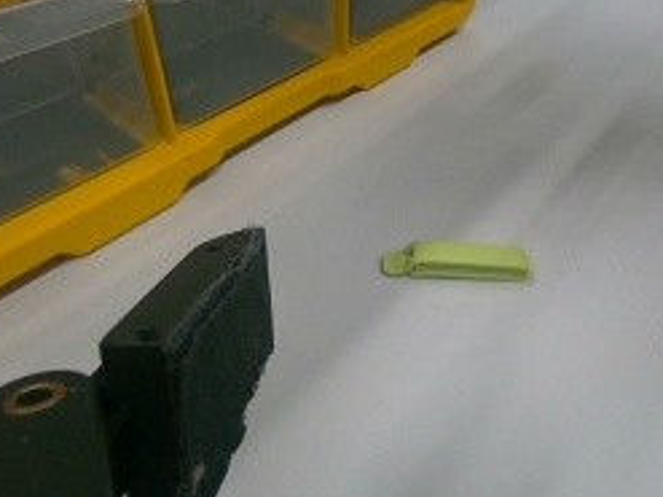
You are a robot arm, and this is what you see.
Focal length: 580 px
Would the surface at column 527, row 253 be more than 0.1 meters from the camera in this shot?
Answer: yes
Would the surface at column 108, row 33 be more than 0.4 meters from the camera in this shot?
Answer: no
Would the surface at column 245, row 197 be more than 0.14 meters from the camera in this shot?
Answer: yes
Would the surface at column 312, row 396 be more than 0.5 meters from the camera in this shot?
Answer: no
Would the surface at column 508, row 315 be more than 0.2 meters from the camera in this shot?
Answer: yes
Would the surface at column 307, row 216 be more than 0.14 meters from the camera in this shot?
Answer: yes
